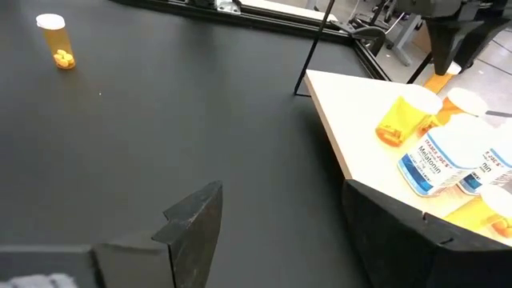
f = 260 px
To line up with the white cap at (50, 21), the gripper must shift left.
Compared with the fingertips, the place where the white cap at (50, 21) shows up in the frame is higher.
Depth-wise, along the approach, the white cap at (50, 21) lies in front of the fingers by 9.6 in.
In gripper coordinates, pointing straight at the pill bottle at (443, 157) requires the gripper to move down.
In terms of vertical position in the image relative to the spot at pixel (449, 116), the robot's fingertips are further down.
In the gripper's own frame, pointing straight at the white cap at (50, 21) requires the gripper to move up.
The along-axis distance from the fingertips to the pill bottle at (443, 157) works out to 5.1 in.
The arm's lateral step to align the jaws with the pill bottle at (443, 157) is 6.5 in right.
